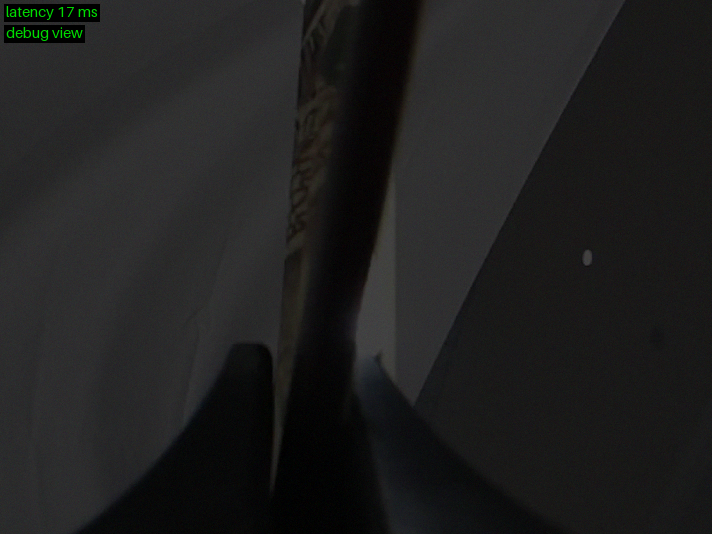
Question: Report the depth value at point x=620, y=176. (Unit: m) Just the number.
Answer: 2.92

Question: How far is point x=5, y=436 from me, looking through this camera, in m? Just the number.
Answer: 1.45

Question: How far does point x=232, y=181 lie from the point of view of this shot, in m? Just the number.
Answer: 1.36

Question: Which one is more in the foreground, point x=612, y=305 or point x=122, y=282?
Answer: point x=122, y=282

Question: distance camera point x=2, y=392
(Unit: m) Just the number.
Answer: 1.40

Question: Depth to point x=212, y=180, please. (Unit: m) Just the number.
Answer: 1.35

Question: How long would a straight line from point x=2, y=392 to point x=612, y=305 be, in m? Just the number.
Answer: 2.34

